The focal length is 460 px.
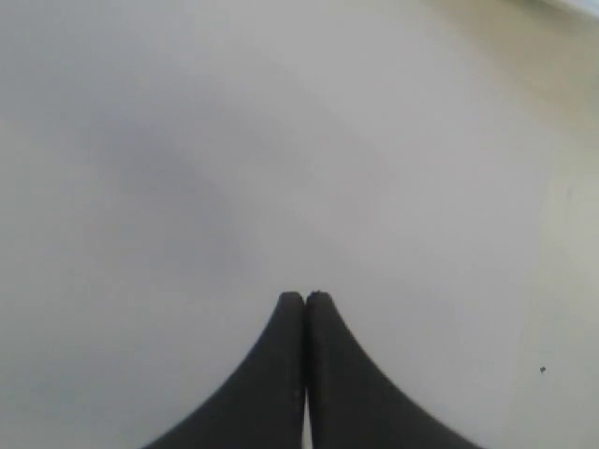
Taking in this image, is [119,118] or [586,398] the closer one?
[119,118]

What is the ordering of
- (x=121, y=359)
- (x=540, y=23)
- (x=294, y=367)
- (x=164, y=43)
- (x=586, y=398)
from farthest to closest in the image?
(x=540, y=23) > (x=586, y=398) > (x=164, y=43) > (x=121, y=359) > (x=294, y=367)

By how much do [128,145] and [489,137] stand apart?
0.153 m

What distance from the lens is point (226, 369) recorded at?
0.141m

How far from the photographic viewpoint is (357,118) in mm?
179

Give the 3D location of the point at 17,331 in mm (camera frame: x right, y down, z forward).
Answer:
(-72, 33, 120)

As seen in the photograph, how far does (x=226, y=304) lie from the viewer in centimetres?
14.5

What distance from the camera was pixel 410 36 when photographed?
198mm

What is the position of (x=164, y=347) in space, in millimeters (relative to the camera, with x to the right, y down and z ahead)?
(-39, 42, 134)

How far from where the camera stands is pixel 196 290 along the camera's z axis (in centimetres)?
14.1

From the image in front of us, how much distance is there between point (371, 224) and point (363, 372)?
0.318 ft

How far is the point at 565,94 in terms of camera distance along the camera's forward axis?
0.236 m

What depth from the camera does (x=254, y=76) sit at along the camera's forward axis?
0.534 feet

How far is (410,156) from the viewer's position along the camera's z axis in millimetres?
186

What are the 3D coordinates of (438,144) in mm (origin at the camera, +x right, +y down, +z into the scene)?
(59, -25, 193)

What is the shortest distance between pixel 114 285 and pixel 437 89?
0.490ft

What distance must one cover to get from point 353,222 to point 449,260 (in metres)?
0.046

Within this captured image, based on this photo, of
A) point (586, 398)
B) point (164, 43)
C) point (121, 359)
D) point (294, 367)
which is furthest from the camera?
point (586, 398)

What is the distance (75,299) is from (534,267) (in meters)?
0.181

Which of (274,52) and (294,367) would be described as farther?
(274,52)

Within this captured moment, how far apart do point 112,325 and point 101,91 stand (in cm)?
6.9

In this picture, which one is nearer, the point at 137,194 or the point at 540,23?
the point at 137,194

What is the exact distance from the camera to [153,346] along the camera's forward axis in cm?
13.3
